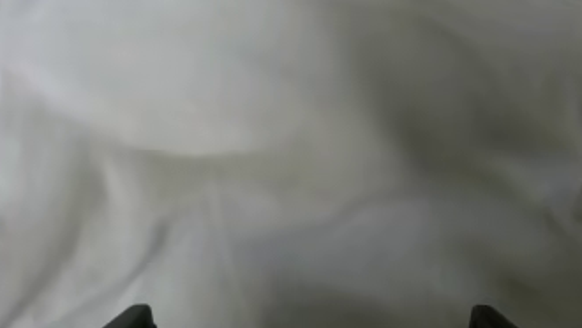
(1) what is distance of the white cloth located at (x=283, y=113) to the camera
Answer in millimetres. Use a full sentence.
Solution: The depth at the white cloth located at (x=283, y=113) is 149 millimeters.
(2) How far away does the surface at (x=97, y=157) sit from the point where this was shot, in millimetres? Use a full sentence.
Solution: The distance between the lens and the surface at (x=97, y=157) is 145 millimeters.
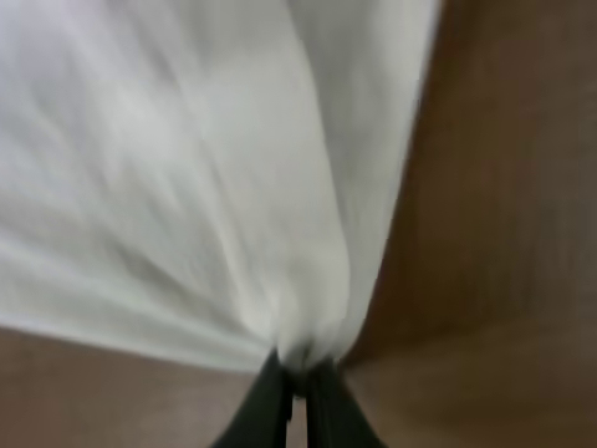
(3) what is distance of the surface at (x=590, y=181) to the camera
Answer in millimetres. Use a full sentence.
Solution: The depth at the surface at (x=590, y=181) is 74 millimeters.
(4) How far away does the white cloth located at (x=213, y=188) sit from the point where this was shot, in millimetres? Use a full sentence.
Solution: The distance between the lens and the white cloth located at (x=213, y=188) is 96 millimeters.
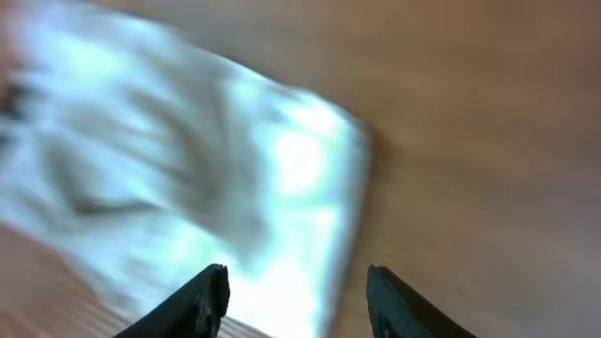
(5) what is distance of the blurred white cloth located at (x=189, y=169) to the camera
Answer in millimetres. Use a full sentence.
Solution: The depth at the blurred white cloth located at (x=189, y=169) is 210 millimeters.
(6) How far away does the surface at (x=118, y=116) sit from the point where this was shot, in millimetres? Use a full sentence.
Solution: The distance between the lens and the surface at (x=118, y=116) is 233 millimeters.
